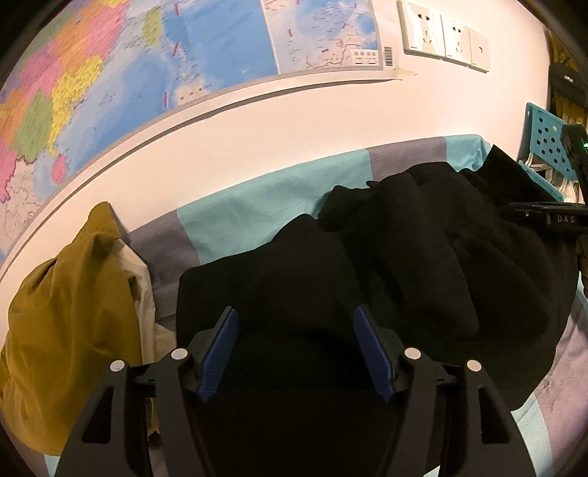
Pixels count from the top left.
Input: How far does point [161, 258] lie from the point of view of this shot in inches? Number only.
Output: 10.1
Input: the depth at point [235, 251] in inches? Number only.
Output: 10.5
Input: Depth estimate for point [140, 194], please. Measure in inches. Number only.
Output: 8.6
